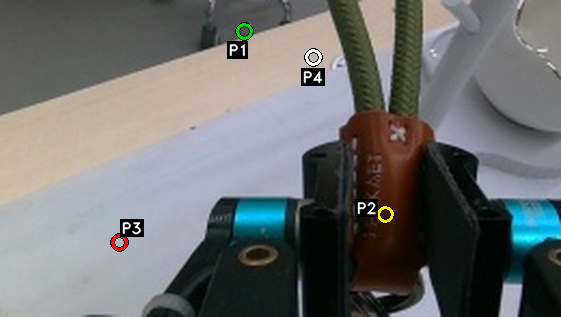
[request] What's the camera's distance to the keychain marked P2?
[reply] 10.1 cm
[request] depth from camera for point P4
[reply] 42.0 cm
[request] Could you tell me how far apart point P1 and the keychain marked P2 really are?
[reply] 131.4 cm
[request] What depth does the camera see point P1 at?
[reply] 135.5 cm
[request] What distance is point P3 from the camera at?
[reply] 28.0 cm
